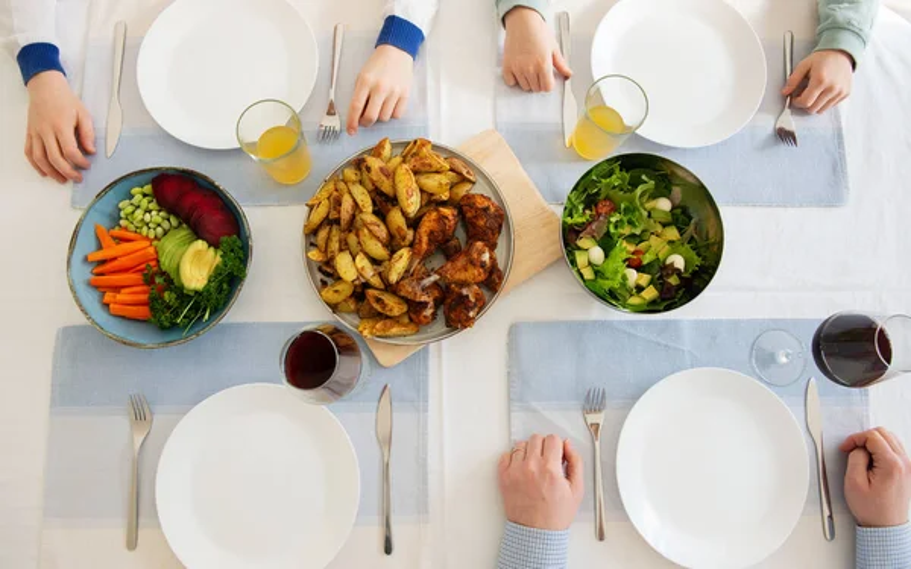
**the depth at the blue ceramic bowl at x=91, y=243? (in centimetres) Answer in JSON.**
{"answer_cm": 94.8}

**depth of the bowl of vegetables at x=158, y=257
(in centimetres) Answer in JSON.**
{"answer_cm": 95.0}

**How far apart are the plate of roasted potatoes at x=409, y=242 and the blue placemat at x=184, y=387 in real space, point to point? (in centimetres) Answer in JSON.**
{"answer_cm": 34.7}

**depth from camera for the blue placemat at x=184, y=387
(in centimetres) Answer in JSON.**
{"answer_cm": 96.2}

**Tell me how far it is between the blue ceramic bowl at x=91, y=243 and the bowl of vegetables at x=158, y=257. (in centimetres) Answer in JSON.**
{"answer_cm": 8.6}

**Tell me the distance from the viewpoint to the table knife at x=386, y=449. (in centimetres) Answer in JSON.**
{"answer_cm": 94.3}

